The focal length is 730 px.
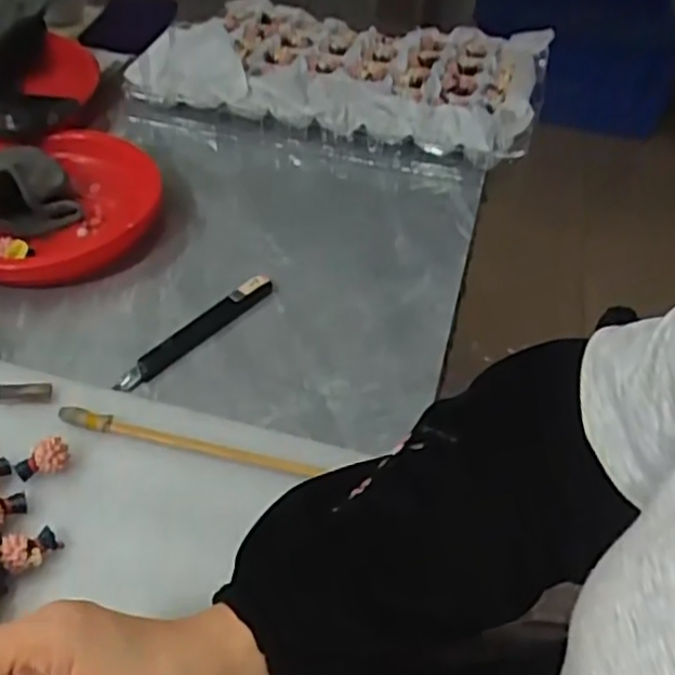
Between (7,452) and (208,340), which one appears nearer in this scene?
(7,452)

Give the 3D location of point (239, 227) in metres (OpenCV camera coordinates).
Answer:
(-0.082, -0.092, 0.603)

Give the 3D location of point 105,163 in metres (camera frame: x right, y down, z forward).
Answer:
(-0.199, -0.149, 0.616)

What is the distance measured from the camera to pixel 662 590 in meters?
0.258

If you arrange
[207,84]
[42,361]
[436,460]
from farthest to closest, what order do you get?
1. [207,84]
2. [42,361]
3. [436,460]

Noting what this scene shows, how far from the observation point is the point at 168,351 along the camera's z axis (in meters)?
0.489

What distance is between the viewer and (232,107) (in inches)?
27.78

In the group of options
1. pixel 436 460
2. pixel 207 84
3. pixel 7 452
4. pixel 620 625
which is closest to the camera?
pixel 620 625

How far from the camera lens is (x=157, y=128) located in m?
0.713

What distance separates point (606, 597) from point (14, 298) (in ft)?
1.451

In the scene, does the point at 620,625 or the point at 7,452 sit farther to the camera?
the point at 7,452

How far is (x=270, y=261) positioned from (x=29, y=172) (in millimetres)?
199

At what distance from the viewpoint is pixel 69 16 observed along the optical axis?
0.938 metres

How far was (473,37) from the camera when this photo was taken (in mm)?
830

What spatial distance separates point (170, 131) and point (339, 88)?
0.172 m

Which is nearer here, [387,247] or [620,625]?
[620,625]

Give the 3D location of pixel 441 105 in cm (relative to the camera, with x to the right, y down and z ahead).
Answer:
(9.9, -22.1, 69.2)

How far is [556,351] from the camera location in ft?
1.262

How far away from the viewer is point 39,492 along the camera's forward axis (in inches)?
16.08

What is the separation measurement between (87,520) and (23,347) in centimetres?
15.3

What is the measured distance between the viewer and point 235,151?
0.706 m

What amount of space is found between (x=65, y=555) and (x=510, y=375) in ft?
0.833

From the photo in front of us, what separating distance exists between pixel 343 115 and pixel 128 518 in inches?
17.17
